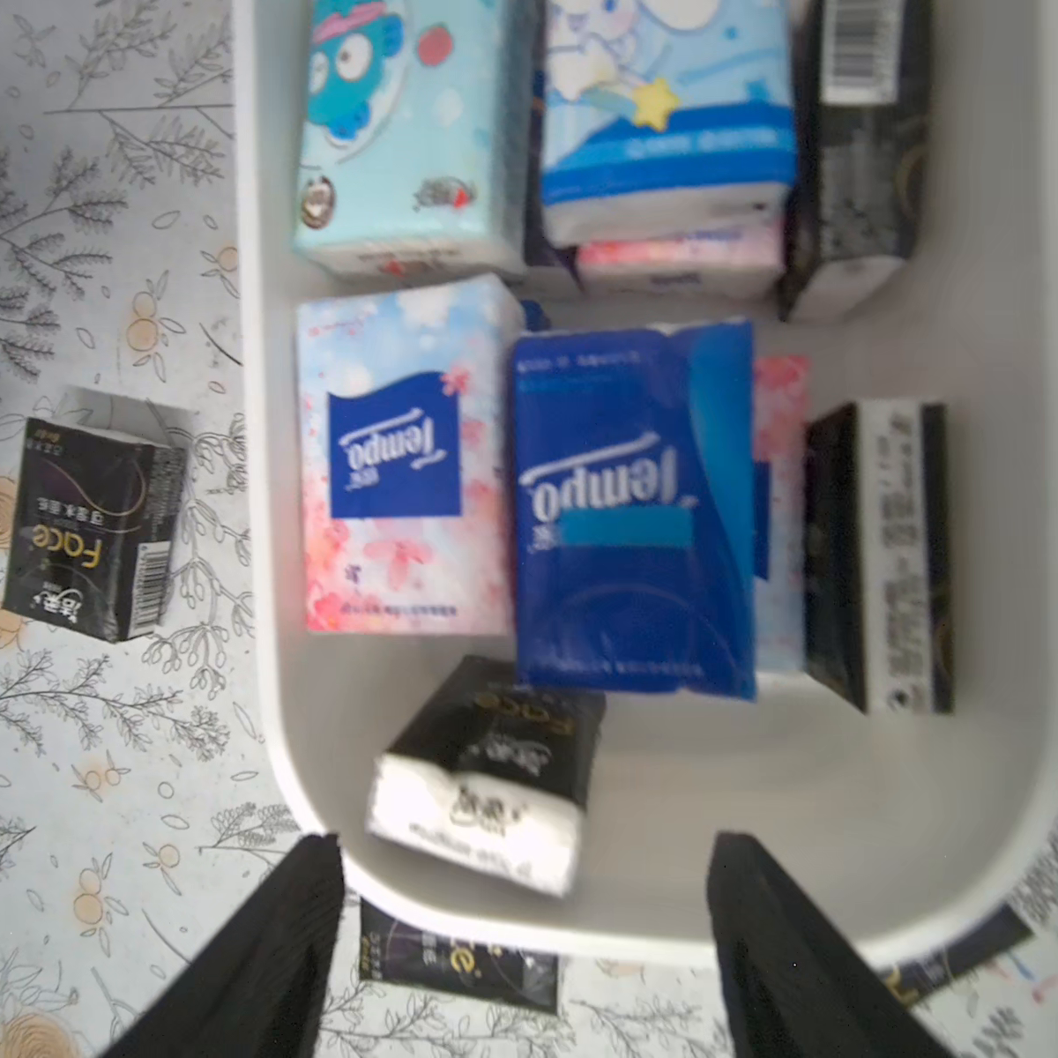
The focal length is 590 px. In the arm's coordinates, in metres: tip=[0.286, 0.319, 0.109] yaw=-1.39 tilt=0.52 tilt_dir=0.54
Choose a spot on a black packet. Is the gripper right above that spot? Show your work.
Black packet: pixel (101, 482)
Where the gripper would land: (557, 788)
Error right in the picture ≈ -0.155 m
Error up in the picture ≈ 0.066 m
Picture right, in the arm's axes = (cos(yaw), sin(yaw)) = (cos(-1.39), sin(-1.39)) = (0.180, -0.984)
Picture up, in the arm's axes = (-sin(yaw), cos(yaw)) = (0.984, 0.180)
Move = error right * picture right + error up * picture up = -0.155 * (0.180, -0.984) + 0.066 * (0.984, 0.180) = (0.037, 0.164) m
New position = tip + move = (0.286, 0.319) + (0.037, 0.164) = (0.323, 0.483) m
Distance to move = sqrt(0.037^2 + 0.164^2) = 0.168 m
Lined up (within 0.02 m)? 0.168 >= 0.02, so no
